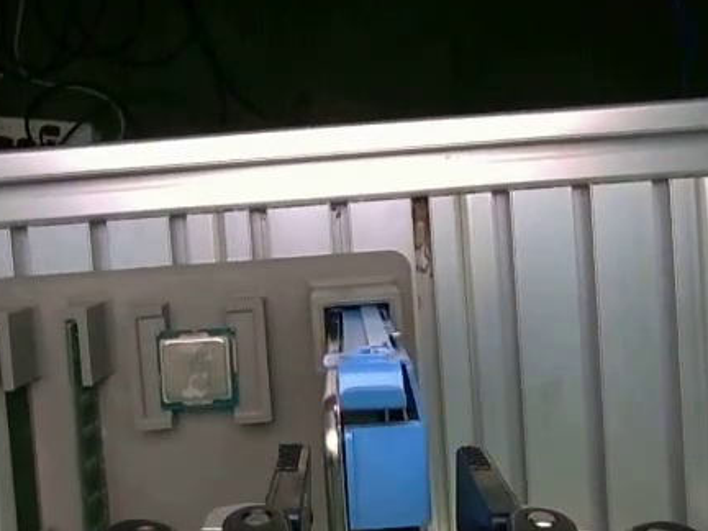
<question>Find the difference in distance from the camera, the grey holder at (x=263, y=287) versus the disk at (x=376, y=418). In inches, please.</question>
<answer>Roughly 6 inches.</answer>
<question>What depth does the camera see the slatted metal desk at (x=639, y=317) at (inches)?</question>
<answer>Roughly 13 inches.</answer>
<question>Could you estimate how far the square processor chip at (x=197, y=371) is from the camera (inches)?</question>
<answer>Roughly 12 inches.</answer>
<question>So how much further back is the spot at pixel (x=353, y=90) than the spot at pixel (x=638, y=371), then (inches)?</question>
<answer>Roughly 32 inches.</answer>
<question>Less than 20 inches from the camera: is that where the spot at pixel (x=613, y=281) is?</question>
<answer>Yep.</answer>
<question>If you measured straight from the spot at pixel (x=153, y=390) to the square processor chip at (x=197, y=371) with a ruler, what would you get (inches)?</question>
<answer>Roughly 1 inch.</answer>
